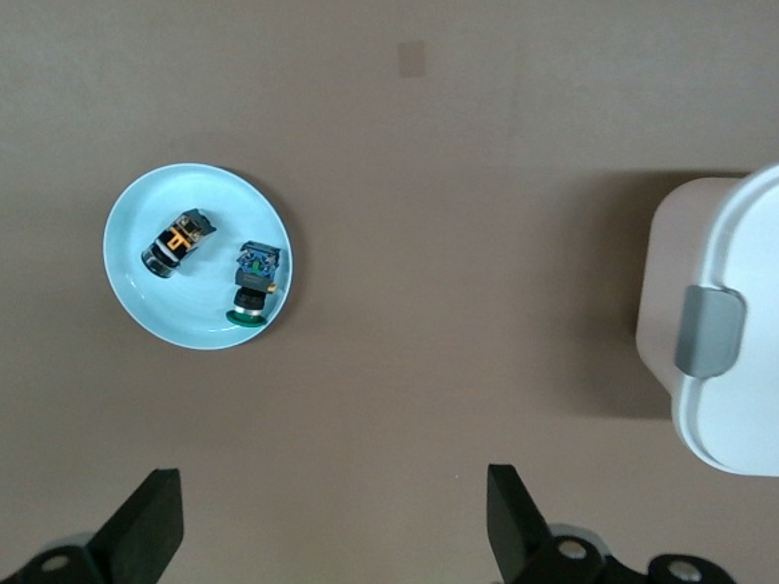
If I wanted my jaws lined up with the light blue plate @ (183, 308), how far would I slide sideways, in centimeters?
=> That's 18 centimeters to the left.
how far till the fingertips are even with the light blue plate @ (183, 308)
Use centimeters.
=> About 37 centimeters, forward only.
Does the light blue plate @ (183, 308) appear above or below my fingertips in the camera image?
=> The light blue plate @ (183, 308) appears above the fingertips in the camera image.
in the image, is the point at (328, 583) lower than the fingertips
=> Yes.
